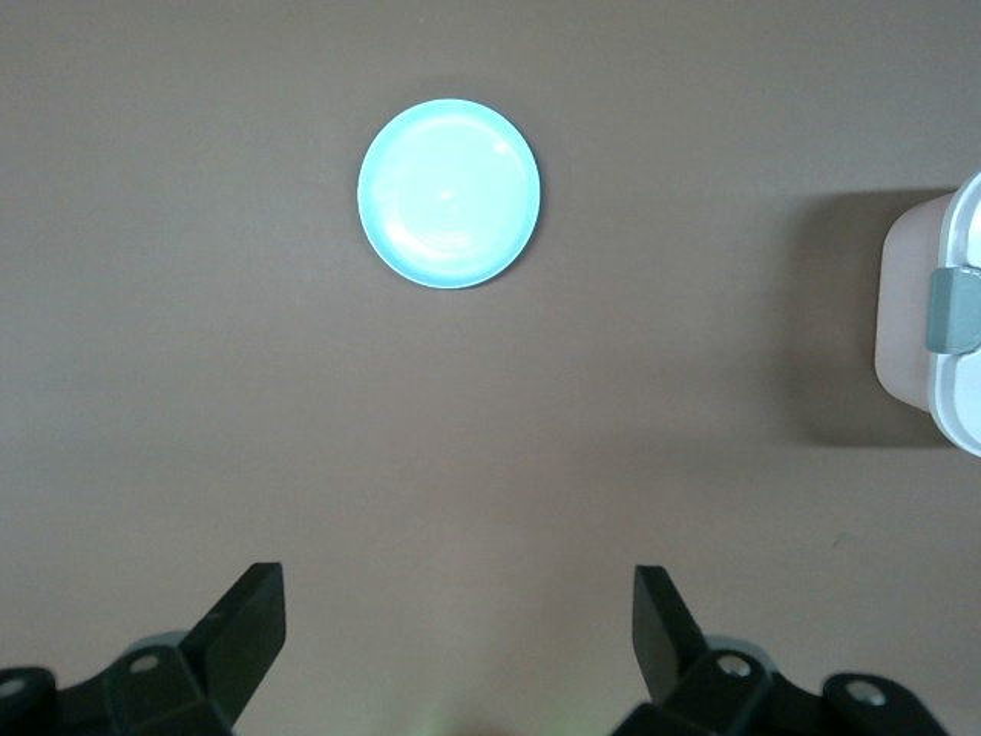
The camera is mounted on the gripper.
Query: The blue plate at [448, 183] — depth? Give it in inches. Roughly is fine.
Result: 24 in.
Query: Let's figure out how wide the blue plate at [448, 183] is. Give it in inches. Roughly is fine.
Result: 7 in.
